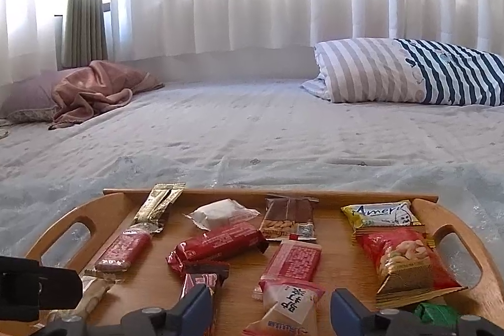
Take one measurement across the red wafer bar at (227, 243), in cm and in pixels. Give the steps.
Physical size ≈ 8.2 cm
Edge pixels: (166, 259), (262, 234)
Size in the image = √((262 - 166)² + (259 - 234)²) = 99 px
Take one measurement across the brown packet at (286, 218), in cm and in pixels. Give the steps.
Physical size ≈ 4.6 cm
Edge pixels: (263, 217), (312, 220)
Size in the image = √((312 - 263)² + (220 - 217)²) = 49 px
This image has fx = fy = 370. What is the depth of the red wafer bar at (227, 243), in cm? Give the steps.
Distance from the camera = focal length × physical size / size in the image = 370 × 8.2 / 99 = 30.6 cm
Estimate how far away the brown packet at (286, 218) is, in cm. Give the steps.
Distance from the camera = focal length × physical size / size in the image = 370 × 4.6 / 49 = 34.7 cm
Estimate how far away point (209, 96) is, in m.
1.199
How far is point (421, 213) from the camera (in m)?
0.344
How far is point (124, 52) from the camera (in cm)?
153.6
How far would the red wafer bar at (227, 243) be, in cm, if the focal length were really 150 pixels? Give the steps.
Distance from the camera = focal length × physical size / size in the image = 150 × 8.2 / 99 = 12.4 cm
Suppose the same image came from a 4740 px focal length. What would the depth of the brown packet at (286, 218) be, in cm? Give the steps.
Distance from the camera = focal length × physical size / size in the image = 4740 × 4.6 / 49 = 445.0 cm
